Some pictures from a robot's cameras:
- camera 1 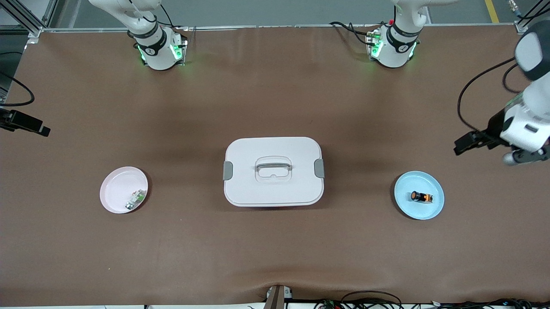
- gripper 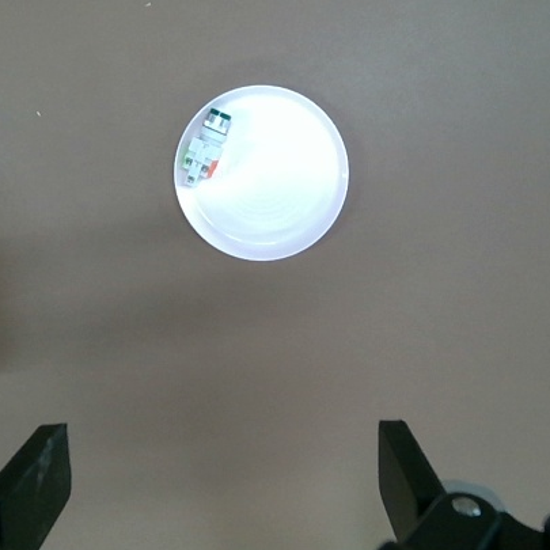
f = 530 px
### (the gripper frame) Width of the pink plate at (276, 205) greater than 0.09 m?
Yes

